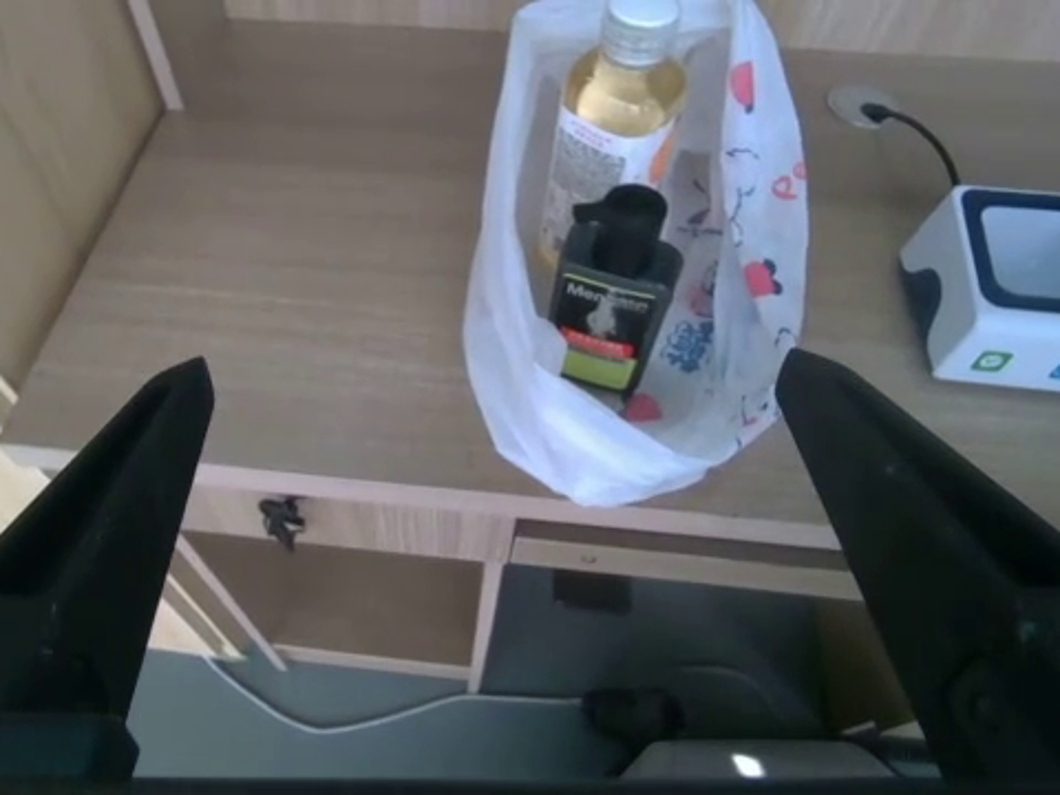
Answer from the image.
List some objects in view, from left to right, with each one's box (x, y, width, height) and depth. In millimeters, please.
- white plastic bag: [464, 0, 344, 506]; 469 mm
- clear bottle: [539, 0, 148, 285]; 403 mm
- black bottle: [550, 183, 132, 215]; 387 mm

